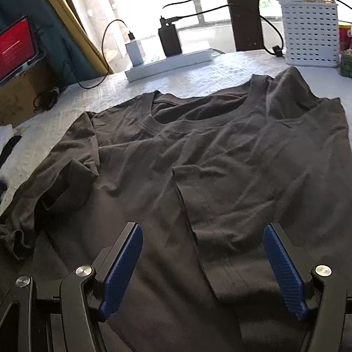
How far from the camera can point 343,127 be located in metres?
0.163

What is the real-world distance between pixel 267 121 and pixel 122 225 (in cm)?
17.0

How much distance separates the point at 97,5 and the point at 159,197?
7.189 ft

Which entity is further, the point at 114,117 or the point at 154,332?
the point at 114,117

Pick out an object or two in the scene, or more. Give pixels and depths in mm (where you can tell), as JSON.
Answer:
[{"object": "white perforated basket", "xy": [311, 31], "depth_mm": 239}, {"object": "dark grey T-shirt", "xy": [241, 168], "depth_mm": 185}, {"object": "red-screened tablet", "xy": [7, 56]}, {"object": "white power strip", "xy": [169, 64], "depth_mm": 416}]

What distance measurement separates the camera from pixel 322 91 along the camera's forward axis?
0.770ft

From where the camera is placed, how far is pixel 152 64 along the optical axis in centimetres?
41.9

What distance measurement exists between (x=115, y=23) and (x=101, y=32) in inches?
6.56

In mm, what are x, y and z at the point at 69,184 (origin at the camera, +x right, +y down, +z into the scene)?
(-111, 9, 212)

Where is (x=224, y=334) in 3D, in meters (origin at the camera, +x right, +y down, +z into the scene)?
(0.027, 0.099, 0.109)

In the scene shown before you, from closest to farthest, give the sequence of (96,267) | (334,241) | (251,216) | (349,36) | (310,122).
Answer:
(96,267)
(334,241)
(251,216)
(310,122)
(349,36)

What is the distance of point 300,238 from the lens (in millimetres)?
129

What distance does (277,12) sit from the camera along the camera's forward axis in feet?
4.349

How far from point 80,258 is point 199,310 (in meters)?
0.115

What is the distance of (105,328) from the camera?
13.1 cm

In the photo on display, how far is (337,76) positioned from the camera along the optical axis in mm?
246

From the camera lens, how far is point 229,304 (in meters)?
0.114

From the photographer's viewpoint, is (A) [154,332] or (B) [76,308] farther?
(A) [154,332]
